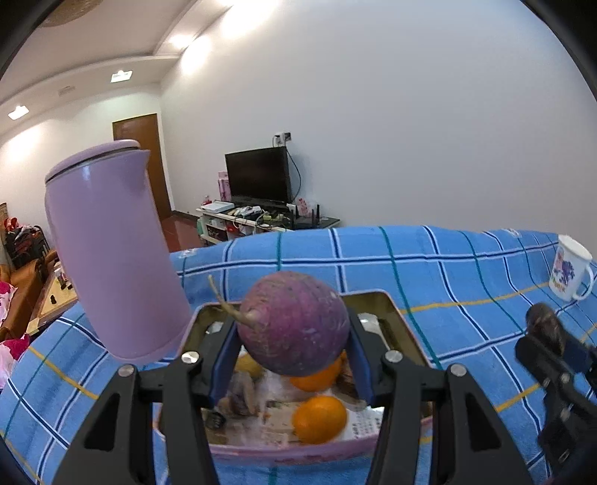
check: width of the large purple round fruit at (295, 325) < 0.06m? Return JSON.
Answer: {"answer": true}
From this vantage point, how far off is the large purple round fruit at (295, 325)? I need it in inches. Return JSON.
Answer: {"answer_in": 3.2}
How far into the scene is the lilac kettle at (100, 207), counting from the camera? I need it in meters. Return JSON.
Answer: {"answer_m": 0.141}
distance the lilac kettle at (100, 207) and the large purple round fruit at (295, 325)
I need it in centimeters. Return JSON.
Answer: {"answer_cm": 18.8}
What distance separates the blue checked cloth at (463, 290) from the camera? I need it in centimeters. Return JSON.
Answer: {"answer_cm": 25.9}
